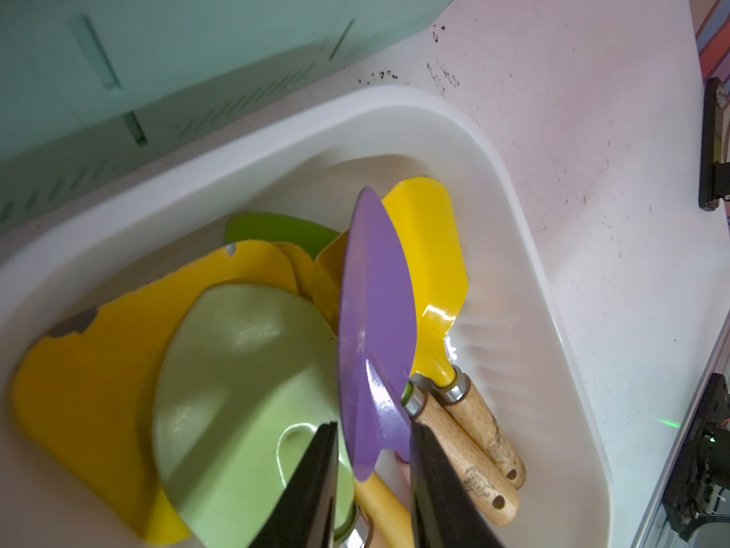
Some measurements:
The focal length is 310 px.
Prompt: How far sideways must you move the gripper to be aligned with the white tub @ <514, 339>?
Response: Right: 0.073 meters.

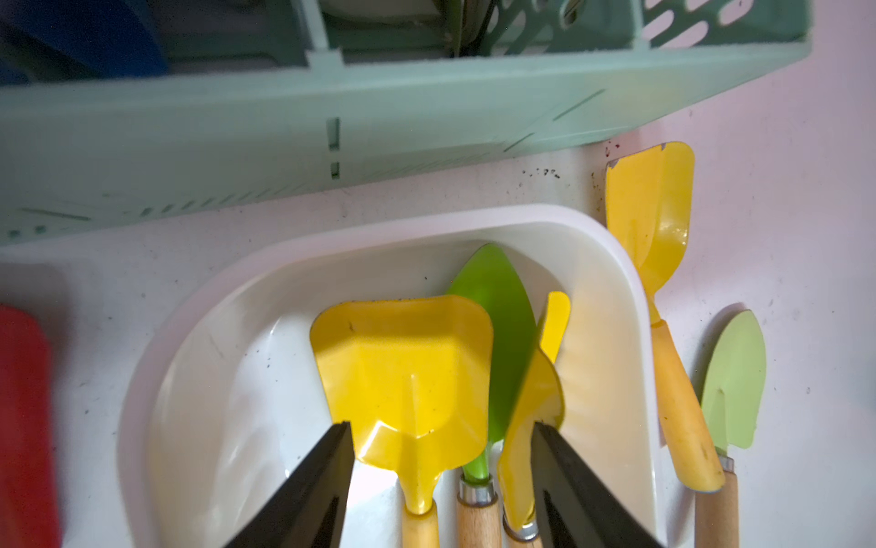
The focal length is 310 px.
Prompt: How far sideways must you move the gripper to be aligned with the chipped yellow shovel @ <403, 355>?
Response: Left: 0.014 meters.

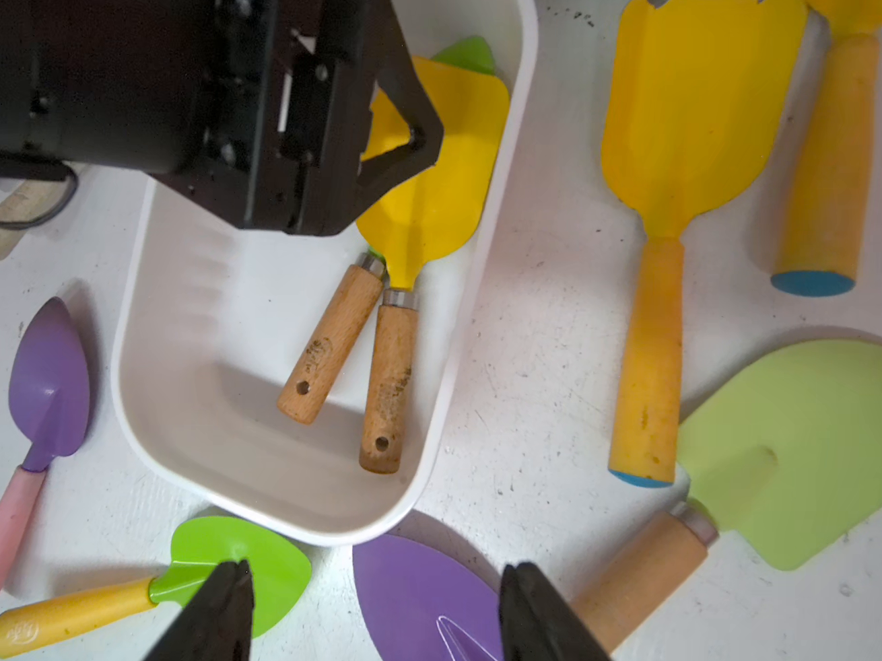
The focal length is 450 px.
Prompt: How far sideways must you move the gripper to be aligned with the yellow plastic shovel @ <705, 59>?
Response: Right: 0.145 meters.

